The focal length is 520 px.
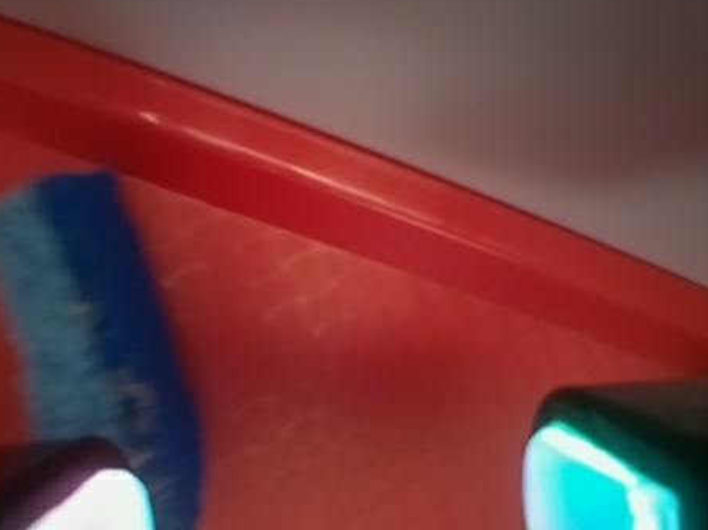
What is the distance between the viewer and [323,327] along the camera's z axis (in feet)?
0.37

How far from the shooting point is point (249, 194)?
0.343ft

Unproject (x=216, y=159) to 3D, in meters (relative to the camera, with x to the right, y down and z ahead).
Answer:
(-0.026, -0.020, 0.099)

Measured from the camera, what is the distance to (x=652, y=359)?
127 mm

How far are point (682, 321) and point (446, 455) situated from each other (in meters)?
0.06

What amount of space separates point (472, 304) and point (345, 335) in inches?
1.20

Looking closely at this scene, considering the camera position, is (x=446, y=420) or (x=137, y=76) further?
(x=446, y=420)

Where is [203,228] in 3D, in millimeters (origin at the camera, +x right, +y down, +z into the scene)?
(-31, -8, 108)

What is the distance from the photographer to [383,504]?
113 mm

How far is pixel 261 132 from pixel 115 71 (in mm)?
29

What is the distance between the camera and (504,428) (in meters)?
0.12

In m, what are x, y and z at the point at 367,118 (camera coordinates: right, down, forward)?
(0.002, -0.026, 0.094)

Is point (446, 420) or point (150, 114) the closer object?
point (150, 114)

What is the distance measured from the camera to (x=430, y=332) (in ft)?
0.38

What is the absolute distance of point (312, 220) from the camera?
108mm

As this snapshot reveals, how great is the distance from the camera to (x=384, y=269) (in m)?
0.12

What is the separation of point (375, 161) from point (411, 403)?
0.05m

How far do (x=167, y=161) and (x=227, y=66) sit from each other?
2.3cm

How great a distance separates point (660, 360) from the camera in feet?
0.42

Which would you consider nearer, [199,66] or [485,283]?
[199,66]
